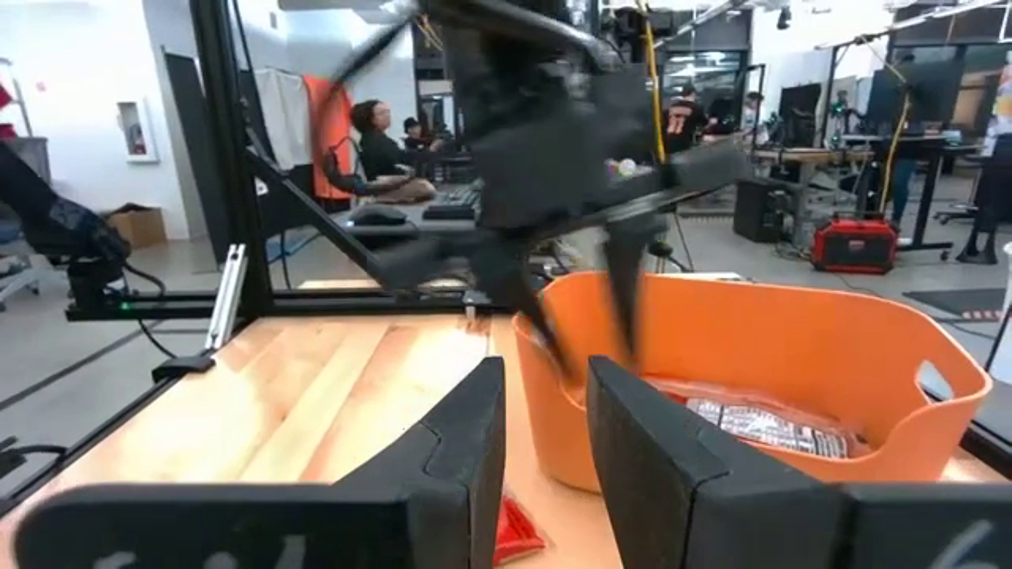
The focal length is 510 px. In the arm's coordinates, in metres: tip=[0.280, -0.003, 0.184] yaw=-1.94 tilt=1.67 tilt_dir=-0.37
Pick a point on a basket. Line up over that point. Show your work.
Basket: at (743, 342)
Spot straight below the gripper: below the image
Gap right in the image: about 0.206 m
Gap up in the image: about 0.325 m
Image right, in the arm's axes = (cos(yaw), sin(yaw)) = (cos(-1.94), sin(-1.94)) = (-0.361, -0.933)
Image up, in the arm's axes = (-sin(yaw), cos(yaw)) = (0.933, -0.361)
Move = gap right * image right + gap up * image up = 0.206 * (-0.361, -0.933) + 0.325 * (0.933, -0.361) = (0.229, -0.310) m
Target = tip + move = (0.280, -0.003) + (0.229, -0.310) = (0.509, -0.313) m
Distance to move = sqrt(0.229^2 + (-0.310)^2) = 0.385 m
Lined up before moving (within 0.02 m)? 0.385 >= 0.02, so no
